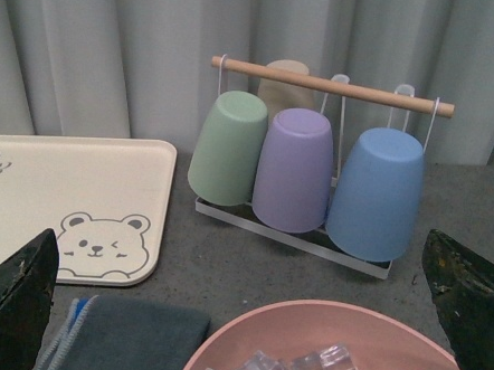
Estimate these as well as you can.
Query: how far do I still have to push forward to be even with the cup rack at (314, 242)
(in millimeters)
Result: 285 mm ahead.
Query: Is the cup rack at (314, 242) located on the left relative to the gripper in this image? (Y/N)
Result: N
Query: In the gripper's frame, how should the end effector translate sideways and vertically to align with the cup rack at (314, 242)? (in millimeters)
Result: It's 120 mm to the right and 265 mm down in the gripper's frame.
